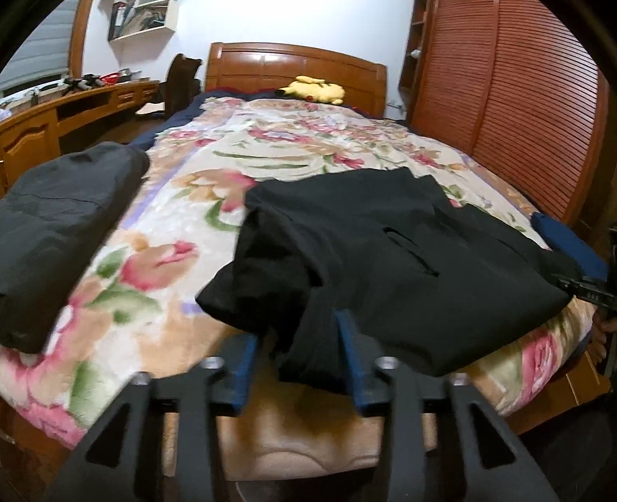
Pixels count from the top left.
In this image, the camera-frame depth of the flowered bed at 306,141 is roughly 59.9 cm.
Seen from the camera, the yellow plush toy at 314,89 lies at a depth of 128.8 cm.
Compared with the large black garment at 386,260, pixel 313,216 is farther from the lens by 4.3 cm.
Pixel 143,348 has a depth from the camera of 11.7 cm.
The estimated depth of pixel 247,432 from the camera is 9.8 cm.
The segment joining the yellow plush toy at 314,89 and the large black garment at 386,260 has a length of 150.1 cm.
